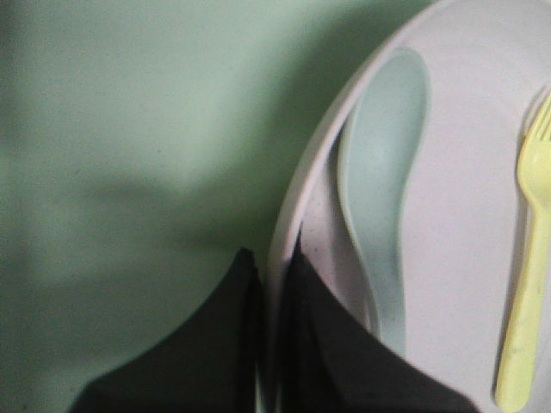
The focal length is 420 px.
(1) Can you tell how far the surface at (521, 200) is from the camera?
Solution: 0.208 m.
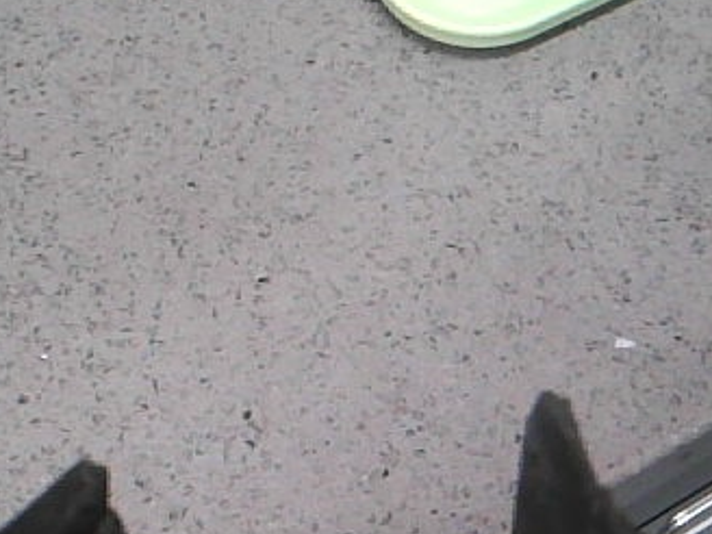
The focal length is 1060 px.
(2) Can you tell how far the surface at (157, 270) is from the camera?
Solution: 0.301 m.
